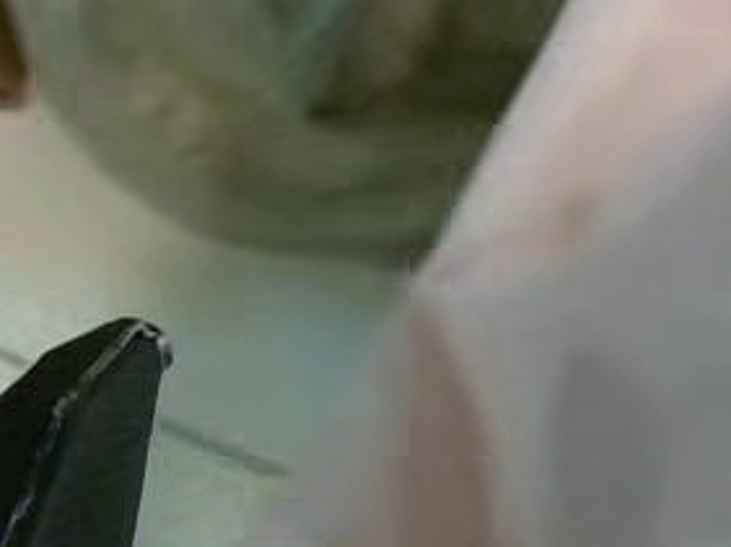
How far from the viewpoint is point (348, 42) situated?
1.338 ft

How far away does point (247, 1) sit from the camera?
39.4 centimetres

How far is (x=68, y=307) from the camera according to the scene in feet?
1.98

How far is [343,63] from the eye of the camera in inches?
16.32

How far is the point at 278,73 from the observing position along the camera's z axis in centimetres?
41.8

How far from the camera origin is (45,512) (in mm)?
80

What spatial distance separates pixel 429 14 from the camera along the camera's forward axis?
0.41m
